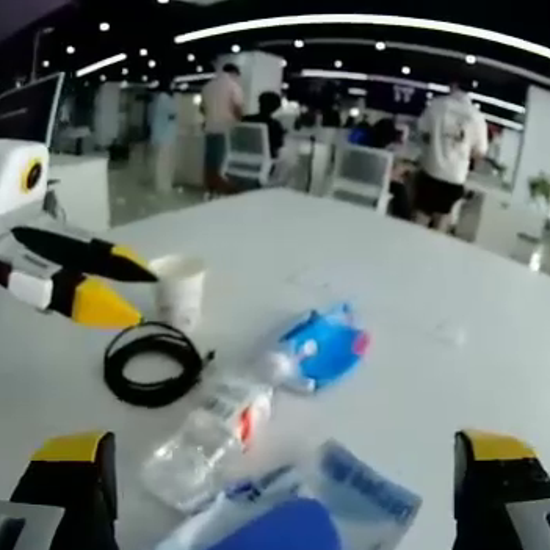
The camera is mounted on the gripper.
Q: What is the real-world size of the paper cup at its longest? A rough figure will do. Write numbers in words.
A: Ninety-two millimetres.
Q: What's the range from the camera to the paper cup? A rough figure will do. Write numbers in words.
A: Four hundred nine millimetres.
